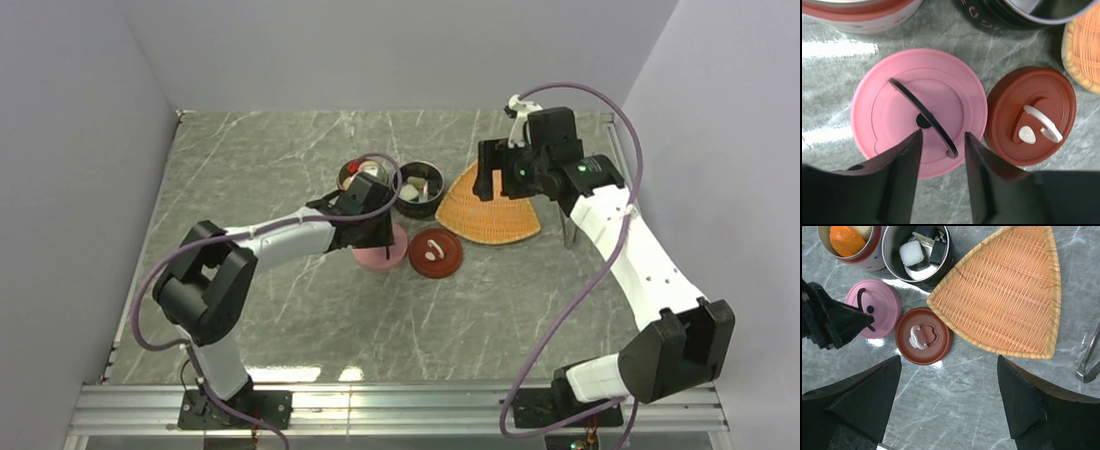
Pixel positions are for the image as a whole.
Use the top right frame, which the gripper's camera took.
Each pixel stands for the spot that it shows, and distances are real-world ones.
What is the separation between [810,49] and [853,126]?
0.224ft

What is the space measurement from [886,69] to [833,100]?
56 mm

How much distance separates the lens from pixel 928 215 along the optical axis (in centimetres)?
21.6

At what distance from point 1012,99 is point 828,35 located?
0.173 meters

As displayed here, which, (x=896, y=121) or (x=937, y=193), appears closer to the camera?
(x=896, y=121)

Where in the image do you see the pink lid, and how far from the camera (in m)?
(878, 120), 0.154 m

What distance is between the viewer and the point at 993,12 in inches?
4.99

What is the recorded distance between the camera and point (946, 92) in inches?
6.44

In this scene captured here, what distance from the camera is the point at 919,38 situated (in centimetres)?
16.2

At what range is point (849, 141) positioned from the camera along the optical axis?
16.8cm

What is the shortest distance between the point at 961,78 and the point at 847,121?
0.358 ft

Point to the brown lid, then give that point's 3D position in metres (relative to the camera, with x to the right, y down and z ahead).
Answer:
(1007, 107), at (0.059, -0.006, 0.189)

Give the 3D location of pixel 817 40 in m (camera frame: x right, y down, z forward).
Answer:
(-0.104, -0.057, 0.141)

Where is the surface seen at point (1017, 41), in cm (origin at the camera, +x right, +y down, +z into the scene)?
(7.0, -7.4, 18.9)

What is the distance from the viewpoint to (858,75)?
0.510 feet

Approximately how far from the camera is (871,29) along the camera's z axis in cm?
12.8

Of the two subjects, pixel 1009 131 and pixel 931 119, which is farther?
pixel 1009 131

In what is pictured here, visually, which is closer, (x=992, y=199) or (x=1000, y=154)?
(x=992, y=199)

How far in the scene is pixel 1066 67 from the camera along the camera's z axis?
0.165 meters
